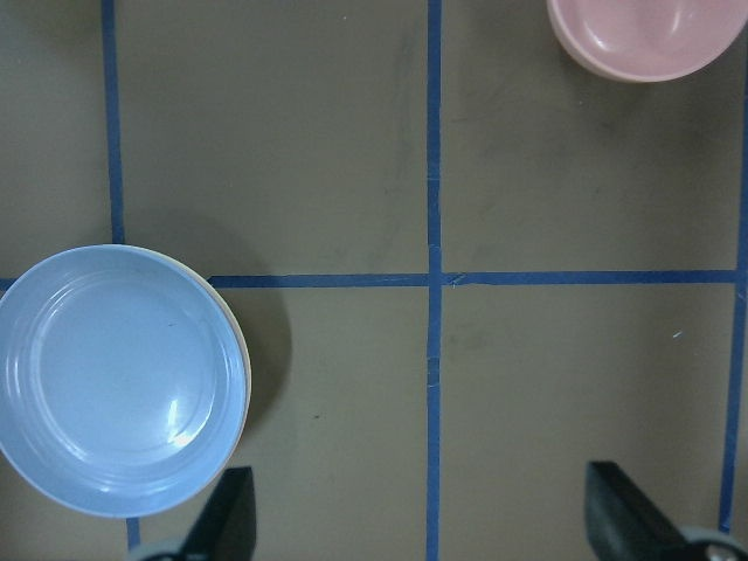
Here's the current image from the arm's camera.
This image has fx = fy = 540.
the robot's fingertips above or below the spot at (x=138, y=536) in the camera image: Above.
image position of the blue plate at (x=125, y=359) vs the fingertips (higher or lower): Higher.
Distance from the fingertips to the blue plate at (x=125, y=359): 33.8 cm.
